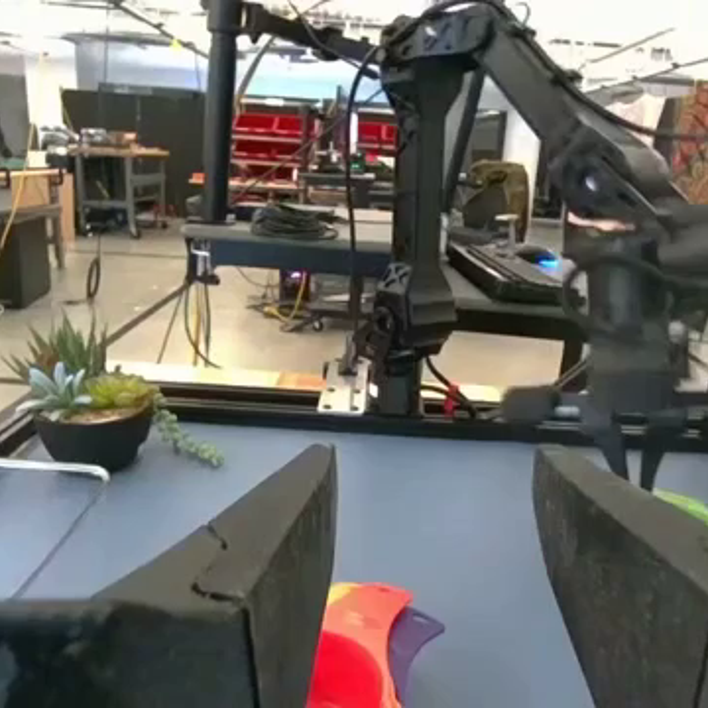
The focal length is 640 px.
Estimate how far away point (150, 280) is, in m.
4.629
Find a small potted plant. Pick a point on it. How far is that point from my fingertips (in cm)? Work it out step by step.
Where the fingertips would meet: pixel (438, 471), depth ≈ 11.0 cm
Small potted plant: pixel (95, 406), depth ≈ 54.0 cm
Ahead = object depth − fingertip depth = 54.0 − 11.0 = 43.0 cm
Right of the fingertips ≈ -25.2 cm
Down from the fingertips ≈ 2.0 cm
Total distance = √(ahead² + right² + down²) = √(43.0² + (-25.2)² + 2.0²) = 49.9 cm
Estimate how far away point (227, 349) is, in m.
3.301
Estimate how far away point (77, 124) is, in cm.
483.7
